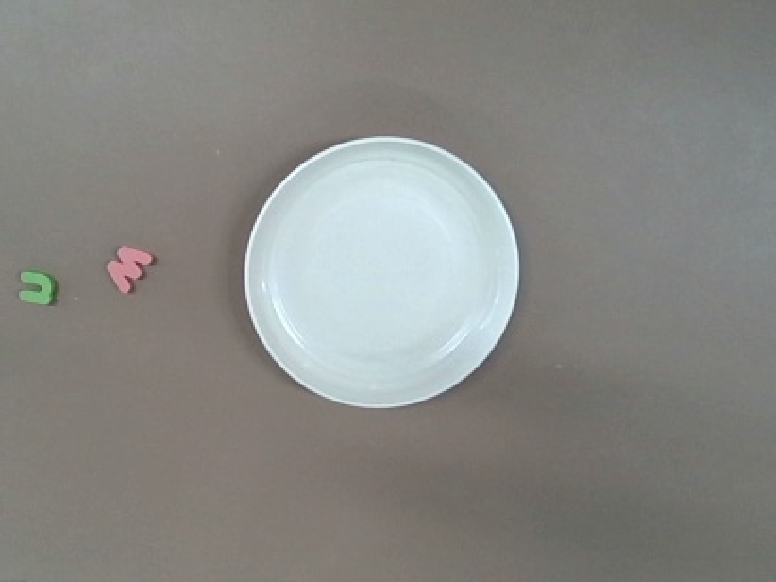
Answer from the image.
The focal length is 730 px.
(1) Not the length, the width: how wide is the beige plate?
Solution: roughly 199 mm
